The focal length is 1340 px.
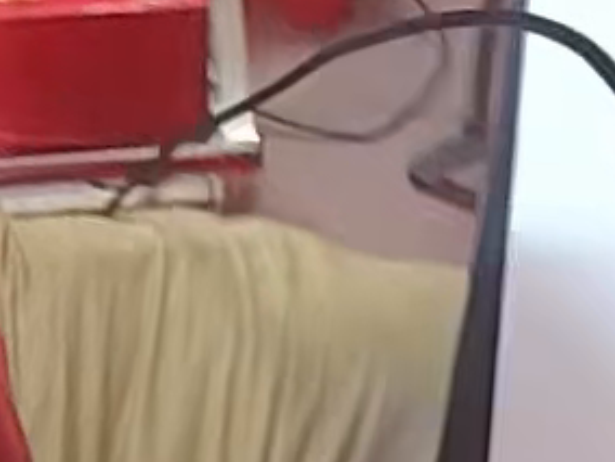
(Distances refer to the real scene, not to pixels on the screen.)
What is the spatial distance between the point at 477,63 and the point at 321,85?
0.549 ft

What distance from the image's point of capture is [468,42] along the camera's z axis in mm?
1367

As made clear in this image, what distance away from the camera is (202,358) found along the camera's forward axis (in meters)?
0.56

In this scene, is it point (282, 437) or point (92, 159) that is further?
point (92, 159)

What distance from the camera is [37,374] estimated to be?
20.85 inches

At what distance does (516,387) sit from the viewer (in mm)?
419

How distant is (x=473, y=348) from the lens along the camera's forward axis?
438 millimetres

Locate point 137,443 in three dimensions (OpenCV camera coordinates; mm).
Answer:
(-68, 84, 537)

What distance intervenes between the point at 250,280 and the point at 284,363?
0.145 ft

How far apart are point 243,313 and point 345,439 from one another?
2.67 inches

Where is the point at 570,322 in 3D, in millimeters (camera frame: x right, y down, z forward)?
(84, 29, 435)

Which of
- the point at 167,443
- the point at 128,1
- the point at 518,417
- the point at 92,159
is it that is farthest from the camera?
the point at 92,159

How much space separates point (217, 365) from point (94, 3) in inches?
13.88

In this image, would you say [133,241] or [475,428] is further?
[133,241]

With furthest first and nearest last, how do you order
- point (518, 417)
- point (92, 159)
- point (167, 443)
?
point (92, 159) > point (167, 443) > point (518, 417)

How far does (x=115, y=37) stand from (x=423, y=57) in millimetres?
558

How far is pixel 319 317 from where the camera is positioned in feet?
1.93

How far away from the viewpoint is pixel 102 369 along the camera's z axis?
54.5cm

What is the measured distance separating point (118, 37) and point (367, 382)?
14.12 inches

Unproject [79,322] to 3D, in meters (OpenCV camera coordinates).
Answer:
(-0.093, 0.037, 0.548)

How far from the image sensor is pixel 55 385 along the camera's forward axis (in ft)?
1.74

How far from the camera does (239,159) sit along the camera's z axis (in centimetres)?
97.9

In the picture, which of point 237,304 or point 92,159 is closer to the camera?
point 237,304
